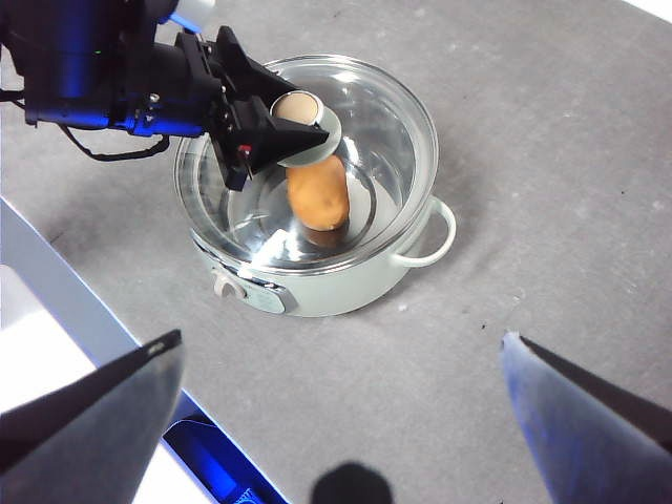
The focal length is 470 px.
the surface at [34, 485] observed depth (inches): 3
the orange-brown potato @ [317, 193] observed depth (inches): 18
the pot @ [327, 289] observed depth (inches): 17
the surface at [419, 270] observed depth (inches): 21
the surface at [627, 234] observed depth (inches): 21
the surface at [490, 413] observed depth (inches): 18
